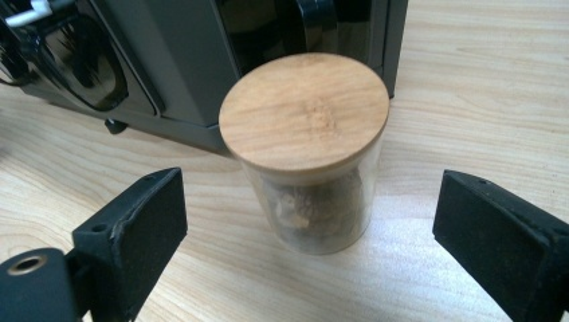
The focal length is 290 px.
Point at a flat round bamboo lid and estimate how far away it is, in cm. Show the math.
Position in the image: (305, 110)
Endpoints: (220, 113), (387, 113)
Size in pixels = 387 − 220 = 167 px
Real size ≈ 6.5 cm
Distance = focal length × real size ÷ size in pixels = 290 × 6.5 ÷ 167 = 11.3 cm
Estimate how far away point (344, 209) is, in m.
0.132
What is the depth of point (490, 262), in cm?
7.1
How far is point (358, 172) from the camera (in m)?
0.111
